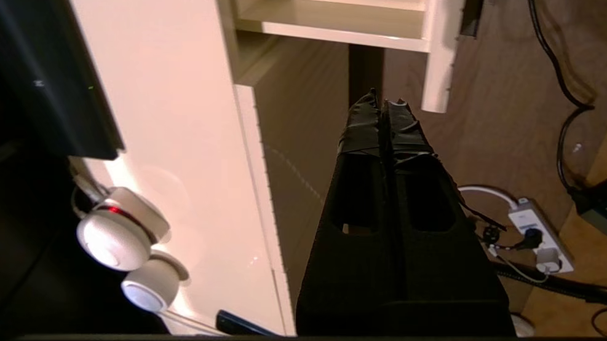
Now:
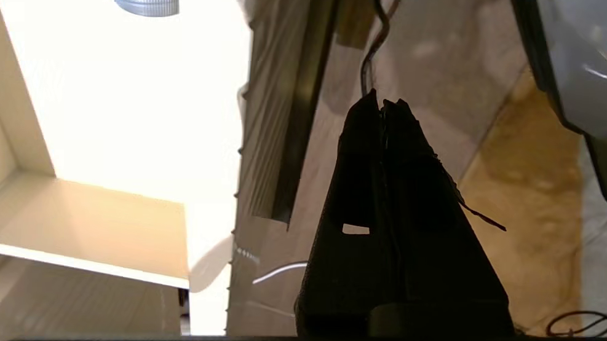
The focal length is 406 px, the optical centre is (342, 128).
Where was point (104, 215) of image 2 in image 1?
[328, 14]
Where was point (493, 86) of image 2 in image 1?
out of view
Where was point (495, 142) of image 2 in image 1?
out of view
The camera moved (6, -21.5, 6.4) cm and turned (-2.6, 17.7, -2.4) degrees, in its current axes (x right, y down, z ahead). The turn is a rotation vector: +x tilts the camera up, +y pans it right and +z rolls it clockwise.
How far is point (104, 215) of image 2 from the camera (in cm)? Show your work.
In image 1: (328, 14)
Lens distortion: small
Without the rotation = (328, 14) rotated by (2.6, -17.7, 2.4) degrees = (201, -17)
Parallax in y = -17 - 215 = -232 px
Pixels from centre = -17 - 128 = -145 px
Depth = (focal length * move down - pixels from centre * move ahead) / parallax = (406 * (-21.5) - (-145) * 6.4) / (-232) = (-8729 - (-928)) / (-232) = -7801 / (-232) = 33.6 cm
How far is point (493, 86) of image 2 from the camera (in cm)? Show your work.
In image 1: out of view, so can't triangulate
Estimated depth ~ 56.2 cm
